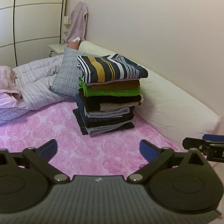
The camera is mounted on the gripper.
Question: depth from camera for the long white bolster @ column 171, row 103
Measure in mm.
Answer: I'd estimate 696 mm.

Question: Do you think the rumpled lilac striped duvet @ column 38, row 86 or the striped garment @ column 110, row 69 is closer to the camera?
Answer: It's the striped garment.

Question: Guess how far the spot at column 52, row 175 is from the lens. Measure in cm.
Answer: About 5.9 cm.

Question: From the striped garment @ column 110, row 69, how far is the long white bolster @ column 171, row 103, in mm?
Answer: Approximately 415 mm.

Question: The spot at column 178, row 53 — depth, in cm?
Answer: Approximately 69.8 cm.

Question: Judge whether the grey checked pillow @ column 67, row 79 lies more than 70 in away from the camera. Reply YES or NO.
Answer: NO

